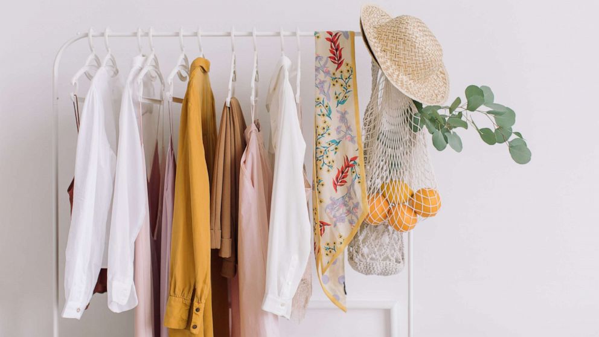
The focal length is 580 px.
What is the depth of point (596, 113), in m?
1.89
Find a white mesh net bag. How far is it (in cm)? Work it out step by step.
Location: (391, 179)
Edges: (377, 65), (386, 273)
Apparent size = √((386 − 377)² + (273 − 65)²) = 208 px
True size ≈ 55.9 cm
Distance from the camera = focal length × true size ÷ apparent size = 580 × 55.9 ÷ 208 = 155.9 cm
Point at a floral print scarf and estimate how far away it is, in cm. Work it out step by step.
Location: (337, 159)
Edges: (337, 31), (337, 304)
Apparent size = 304 − 31 = 273 px
True size ≈ 71.6 cm
Distance from the camera = focal length × true size ÷ apparent size = 580 × 71.6 ÷ 273 = 152.1 cm
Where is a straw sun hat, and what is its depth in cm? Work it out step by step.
Location: (406, 54)
Edges: (365, 5), (444, 100)
Apparent size = √((444 − 365)² + (100 − 5)²) = 124 px
True size ≈ 31.9 cm
Distance from the camera = focal length × true size ÷ apparent size = 580 × 31.9 ÷ 124 = 149.2 cm
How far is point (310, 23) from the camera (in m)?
1.89
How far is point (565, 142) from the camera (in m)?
1.90
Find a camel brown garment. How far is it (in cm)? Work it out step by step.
Location: (226, 186)
Edges: (223, 275), (233, 97)
Apparent size = √((233 − 223)² + (275 − 97)²) = 178 px
True size ≈ 46.0 cm
Distance from the camera = focal length × true size ÷ apparent size = 580 × 46.0 ÷ 178 = 149.9 cm
